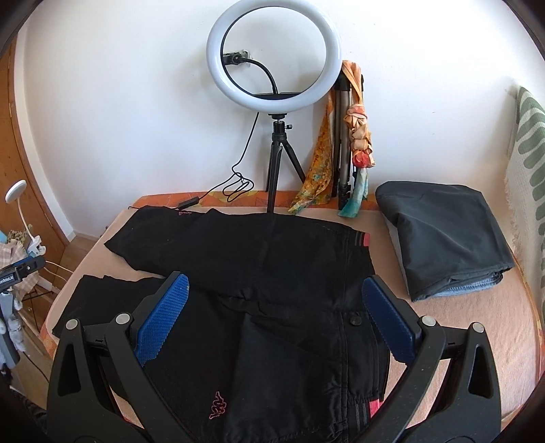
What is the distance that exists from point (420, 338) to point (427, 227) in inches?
11.53

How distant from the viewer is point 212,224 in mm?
446

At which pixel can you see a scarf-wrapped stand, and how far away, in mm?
(354, 142), 345 mm

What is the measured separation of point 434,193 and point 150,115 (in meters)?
0.737

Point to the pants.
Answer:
(273, 324)

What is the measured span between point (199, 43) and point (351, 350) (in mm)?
638

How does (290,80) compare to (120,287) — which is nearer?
(120,287)

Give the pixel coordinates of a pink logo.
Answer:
(218,409)

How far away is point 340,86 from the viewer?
31.3 centimetres

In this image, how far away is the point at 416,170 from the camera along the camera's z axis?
16.92 inches

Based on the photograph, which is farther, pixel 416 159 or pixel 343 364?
pixel 416 159

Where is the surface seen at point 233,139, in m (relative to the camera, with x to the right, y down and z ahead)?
(-0.102, -0.188, 0.490)

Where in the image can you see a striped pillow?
(531, 163)

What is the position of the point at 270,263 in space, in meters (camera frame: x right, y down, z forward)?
(-0.007, 0.083, 0.350)

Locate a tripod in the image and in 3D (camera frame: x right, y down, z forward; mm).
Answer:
(277, 137), at (7, -160, 414)

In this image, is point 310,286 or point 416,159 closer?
point 310,286

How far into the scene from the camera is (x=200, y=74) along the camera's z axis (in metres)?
0.395

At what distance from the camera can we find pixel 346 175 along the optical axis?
0.403 metres

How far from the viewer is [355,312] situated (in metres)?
0.247

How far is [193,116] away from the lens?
466 mm

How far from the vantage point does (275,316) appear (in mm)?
255

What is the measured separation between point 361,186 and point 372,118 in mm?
165
